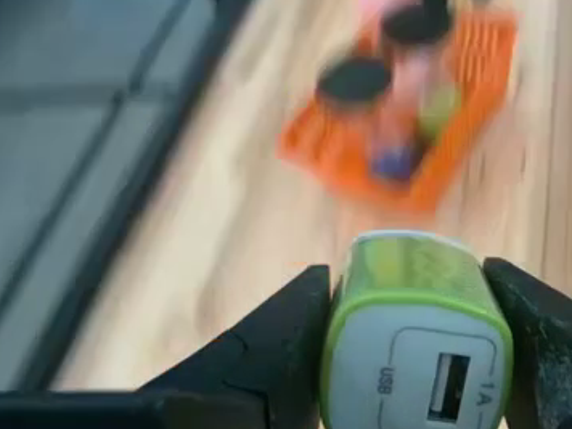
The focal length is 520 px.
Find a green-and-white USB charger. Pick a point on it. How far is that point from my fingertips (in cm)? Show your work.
Where the fingertips would meet: pixel (409, 287), depth: about 11.0 cm
Green-and-white USB charger: pixel (416, 343), depth: about 7.8 cm
Forward = object depth - fingertip depth = 7.8 - 11.0 = -3.2 cm
Right of the fingertips: about -0.2 cm
Down from the fingertips: about 0.3 cm
Straight-line distance = sqrt(forward^2 + right^2 + down^2) = sqrt((-3.2)^2 + (-0.2)^2 + 0.3^2) = 3.2 cm
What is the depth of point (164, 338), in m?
0.365
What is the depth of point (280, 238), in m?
0.380
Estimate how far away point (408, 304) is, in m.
0.077
